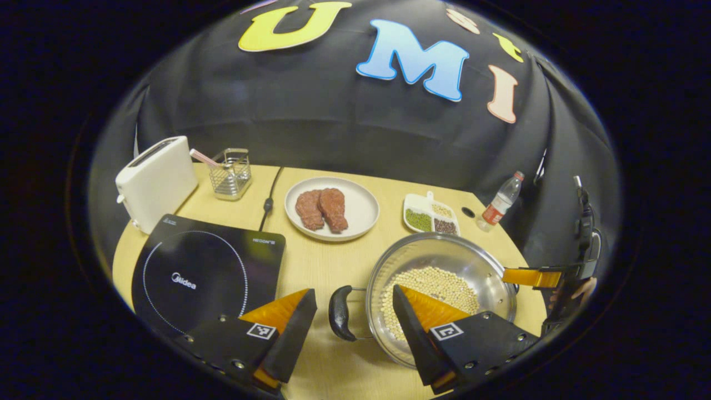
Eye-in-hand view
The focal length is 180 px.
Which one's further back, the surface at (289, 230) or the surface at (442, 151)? The surface at (442, 151)
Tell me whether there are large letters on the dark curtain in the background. Yes, there are large colorful letters on the dark curtain.
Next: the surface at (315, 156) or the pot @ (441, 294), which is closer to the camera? The pot @ (441, 294)
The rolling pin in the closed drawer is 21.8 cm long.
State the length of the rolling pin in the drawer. The rolling pin is 21.8 cm long.
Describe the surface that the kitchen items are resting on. They are on a light wooden table.
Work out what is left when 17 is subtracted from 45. 28
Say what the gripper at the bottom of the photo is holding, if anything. Nothing
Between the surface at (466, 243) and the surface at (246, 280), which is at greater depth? The surface at (466, 243)
